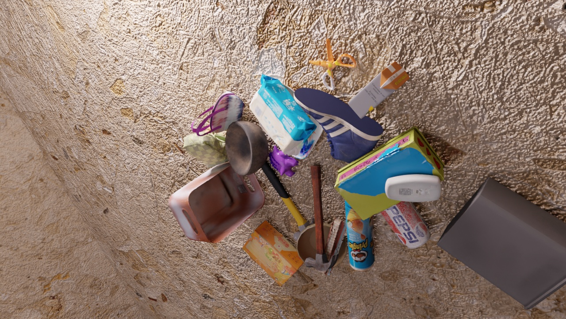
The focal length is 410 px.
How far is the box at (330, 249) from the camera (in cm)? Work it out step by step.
Opposite edges: (341, 219), (325, 274)
Physical size parallel to the image plane: about 16.6 cm
Apparent size = sqrt((341 - 325)^2 + (274 - 219)^2) = 57 px
Depth = focal length * physical size / apparent size = 410 * 16.6 / 57 = 119.4 cm
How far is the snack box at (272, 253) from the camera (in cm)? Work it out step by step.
Opposite edges: (252, 232), (294, 273)
Physical size parallel to the image plane: about 20.4 cm
Apparent size = sqrt((294 - 252)^2 + (273 - 232)^2) = 59 px
Depth = focal length * physical size / apparent size = 410 * 20.4 / 59 = 141.8 cm
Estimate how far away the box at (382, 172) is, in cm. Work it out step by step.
Opposite edges: (351, 206), (438, 155)
Physical size parallel to the image plane: about 23.0 cm
Apparent size = sqrt((438 - 351)^2 + (206 - 155)^2) = 101 px
Depth = focal length * physical size / apparent size = 410 * 23.0 / 101 = 93.4 cm
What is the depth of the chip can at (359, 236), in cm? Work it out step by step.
Opposite edges: (349, 204), (353, 269)
Physical size parallel to the image plane: about 17.7 cm
Apparent size = sqrt((353 - 349)^2 + (269 - 204)^2) = 65 px
Depth = focal length * physical size / apparent size = 410 * 17.7 / 65 = 111.6 cm
